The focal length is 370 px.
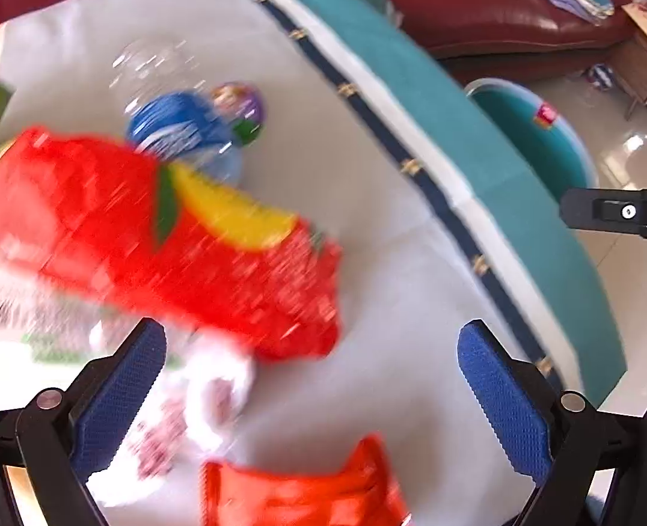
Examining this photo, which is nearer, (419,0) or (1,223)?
(1,223)

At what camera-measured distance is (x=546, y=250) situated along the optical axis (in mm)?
268

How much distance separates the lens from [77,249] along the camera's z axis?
0.117 meters

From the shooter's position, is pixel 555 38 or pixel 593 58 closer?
pixel 555 38

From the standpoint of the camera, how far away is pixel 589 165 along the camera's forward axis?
0.415 m

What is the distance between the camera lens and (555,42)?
78.2 cm

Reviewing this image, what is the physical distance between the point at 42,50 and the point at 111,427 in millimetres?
404

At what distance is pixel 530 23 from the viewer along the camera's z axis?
2.268ft

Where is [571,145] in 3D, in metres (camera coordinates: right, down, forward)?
(0.373, -0.163, 0.442)

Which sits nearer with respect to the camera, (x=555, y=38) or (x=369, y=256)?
(x=369, y=256)

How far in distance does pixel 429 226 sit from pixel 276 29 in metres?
0.246

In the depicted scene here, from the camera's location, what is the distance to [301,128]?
0.267 metres

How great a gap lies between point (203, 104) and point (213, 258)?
3.78 inches

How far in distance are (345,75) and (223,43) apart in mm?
120

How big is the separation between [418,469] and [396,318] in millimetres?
96

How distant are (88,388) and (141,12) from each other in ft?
1.331

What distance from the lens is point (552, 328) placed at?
24.2 cm

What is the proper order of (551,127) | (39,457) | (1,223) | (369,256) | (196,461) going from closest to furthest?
(39,457) → (1,223) → (196,461) → (369,256) → (551,127)

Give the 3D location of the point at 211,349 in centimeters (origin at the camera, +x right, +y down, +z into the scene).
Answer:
(-5.1, 4.1, 16.2)

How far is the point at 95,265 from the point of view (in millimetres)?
121

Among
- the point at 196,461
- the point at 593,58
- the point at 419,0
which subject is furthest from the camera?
the point at 593,58

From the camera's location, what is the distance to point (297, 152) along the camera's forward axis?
258mm

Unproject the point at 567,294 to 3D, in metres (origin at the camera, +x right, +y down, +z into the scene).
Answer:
(0.200, 0.031, 0.257)
